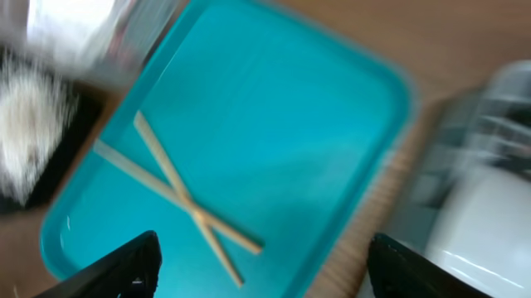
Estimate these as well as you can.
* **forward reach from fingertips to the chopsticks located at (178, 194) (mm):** 192
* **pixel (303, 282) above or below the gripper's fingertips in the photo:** below
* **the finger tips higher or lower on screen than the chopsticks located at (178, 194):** lower
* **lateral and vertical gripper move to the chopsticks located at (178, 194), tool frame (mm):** left: 100 / down: 110
